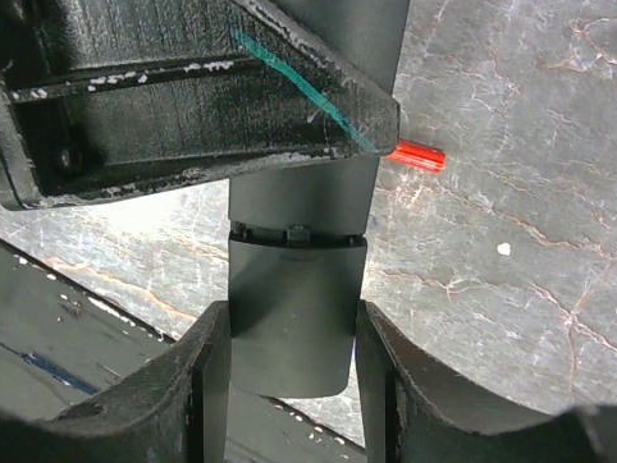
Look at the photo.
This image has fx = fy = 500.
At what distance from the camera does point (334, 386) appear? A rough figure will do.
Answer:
About 16 cm
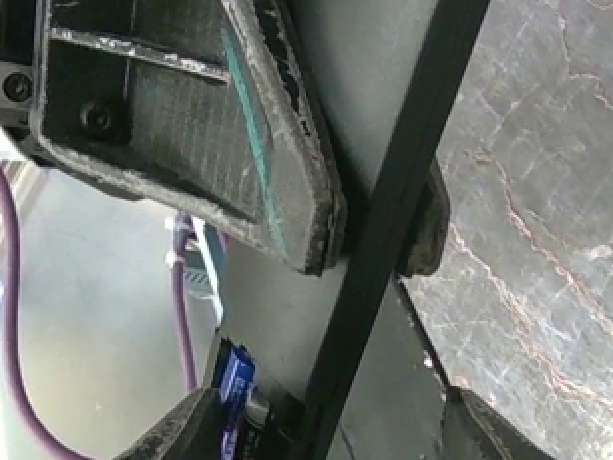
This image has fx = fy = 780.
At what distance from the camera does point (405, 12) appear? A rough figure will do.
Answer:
About 10 cm
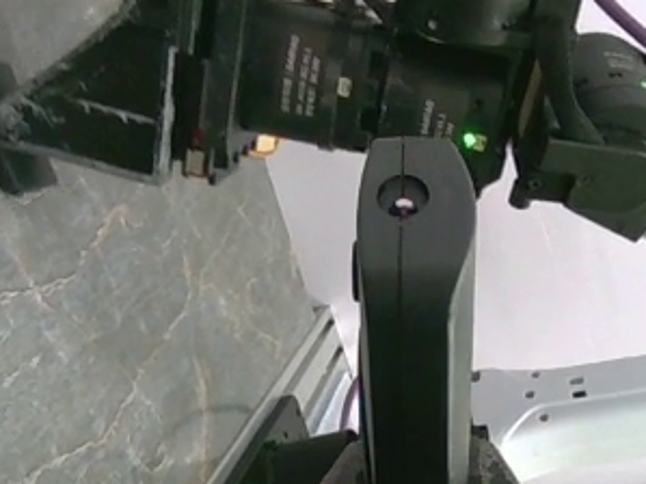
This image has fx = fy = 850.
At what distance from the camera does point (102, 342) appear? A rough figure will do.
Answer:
About 42 cm
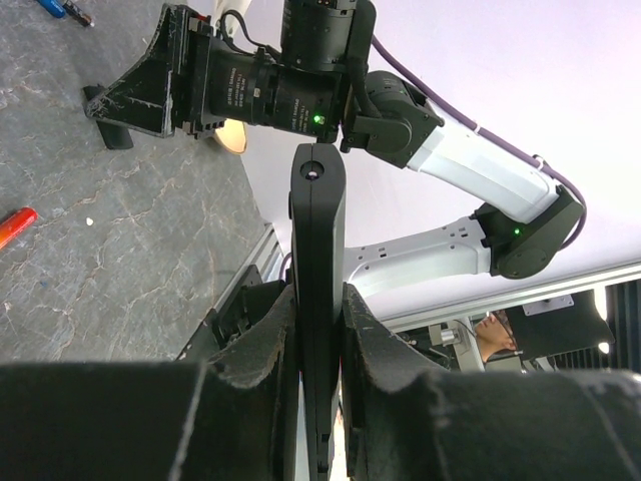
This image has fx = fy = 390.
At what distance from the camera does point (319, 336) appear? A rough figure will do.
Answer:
About 11 cm
